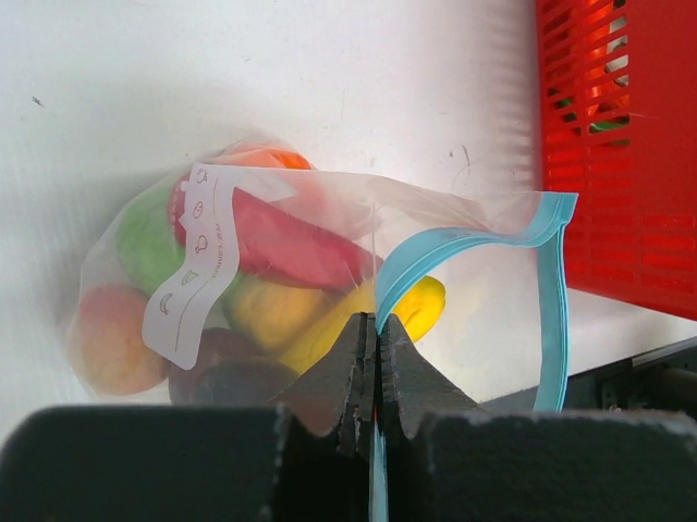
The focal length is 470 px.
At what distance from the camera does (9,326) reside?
1.039 feet

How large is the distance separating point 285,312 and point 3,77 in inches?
10.17

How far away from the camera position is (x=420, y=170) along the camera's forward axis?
0.40m

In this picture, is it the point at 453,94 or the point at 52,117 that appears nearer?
the point at 52,117

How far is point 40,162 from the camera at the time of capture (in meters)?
0.32

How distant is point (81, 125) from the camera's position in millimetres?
328

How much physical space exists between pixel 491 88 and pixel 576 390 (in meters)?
0.33

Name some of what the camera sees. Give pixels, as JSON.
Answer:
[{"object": "dark purple ball", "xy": [222, 370]}, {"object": "peach ball", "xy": [107, 338]}]

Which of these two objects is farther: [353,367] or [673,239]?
[673,239]

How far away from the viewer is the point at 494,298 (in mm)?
431

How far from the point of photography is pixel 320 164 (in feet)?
1.23

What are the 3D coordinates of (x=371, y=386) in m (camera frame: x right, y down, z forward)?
(0.006, 0.028, 0.100)

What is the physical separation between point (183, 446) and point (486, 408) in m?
0.44

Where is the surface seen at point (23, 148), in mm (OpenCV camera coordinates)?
(-210, -73, 319)

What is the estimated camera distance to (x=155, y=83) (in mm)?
341

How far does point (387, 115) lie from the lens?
392 mm

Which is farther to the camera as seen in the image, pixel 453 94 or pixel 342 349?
pixel 453 94

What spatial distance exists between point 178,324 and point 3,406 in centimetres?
17.9
